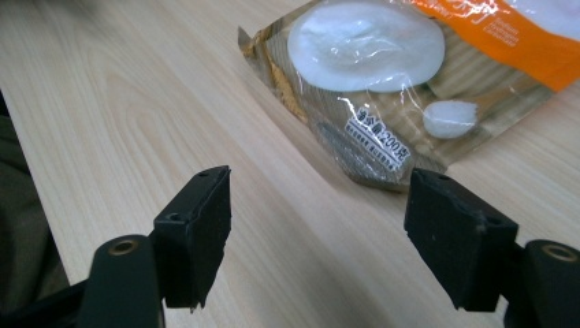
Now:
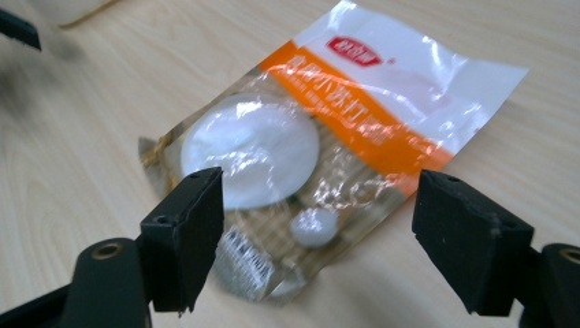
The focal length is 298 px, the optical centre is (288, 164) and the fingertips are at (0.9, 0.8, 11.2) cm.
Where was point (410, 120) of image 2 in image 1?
[546, 24]
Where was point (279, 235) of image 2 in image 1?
[409, 123]
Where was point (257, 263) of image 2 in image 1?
[393, 144]
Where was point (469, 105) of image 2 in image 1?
out of view
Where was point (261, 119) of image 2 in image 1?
[378, 14]
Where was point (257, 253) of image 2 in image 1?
[391, 135]
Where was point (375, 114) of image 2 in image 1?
[503, 17]
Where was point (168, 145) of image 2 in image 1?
[268, 39]
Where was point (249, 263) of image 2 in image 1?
[384, 143]
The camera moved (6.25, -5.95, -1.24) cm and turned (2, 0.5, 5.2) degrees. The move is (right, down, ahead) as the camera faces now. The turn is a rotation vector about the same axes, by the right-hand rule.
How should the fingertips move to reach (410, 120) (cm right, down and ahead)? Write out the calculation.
Match in image 1: (546, 24)
Lens distortion: small
Corrected for the turn = (546, 24) rotated by (-2, -0.5, -5.2) degrees = (524, 15)
Shift in x = 524 − 410 = 114 px
Pixels from centre = 524 − 288 = 236 px
Depth = (focal length × move right − pixels from centre × move ahead) ÷ shift = (298 × 6.25 − 236 × (-1.24)) ÷ 114 = (1862.5 − (-292.64)) ÷ 114 = 2155.14 ÷ 114 = 18.9 cm
Right of the camera = (x − centre x) × depth ÷ focal length = (410 − 288) × 18.9 ÷ 298 = 7.7 cm
Down from the camera = (y − centre y) × depth ÷ focal length = (120 − 164) × 18.9 ÷ 298 = -2.8 cm
From the fingertips = (right, down, depth) − fingertips = (7.7, -2.8, 18.9) − (0.9, 0.8, 11.2) = (6.8, -3.6, 7.7) cm
Is that point where the fingertips would close? no
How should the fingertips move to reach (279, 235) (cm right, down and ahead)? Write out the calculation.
Match in image 1: (409, 123)
Lens distortion: small
Corrected for the turn = (409, 123) rotated by (-2, -0.5, -5.2) degrees = (402, 123)
Shift in x = 402 − 279 = 123 px
Pixels from centre = 402 − 288 = 114 px
Depth = (focal length × move right − pixels from centre × move ahead) ÷ shift = (298 × 6.25 − 114 × (-1.24)) ÷ 123 = (1862.5 − (-141.36)) ÷ 123 = 2003.86 ÷ 123 = 16.3 cm
Right of the camera = (x − centre x) × depth ÷ focal length = (279 − 288) × 16.3 ÷ 298 = -0.5 cm
Down from the camera = (y − centre y) × depth ÷ focal length = (235 − 164) × 16.3 ÷ 298 = 3.9 cm
From the fingertips = (right, down, depth) − fingertips = (-0.5, 3.9, 16.3) − (0.9, 0.8, 11.2) = (-1.4, 3.1, 5.1) cm
Is that point where the fingertips would close? no
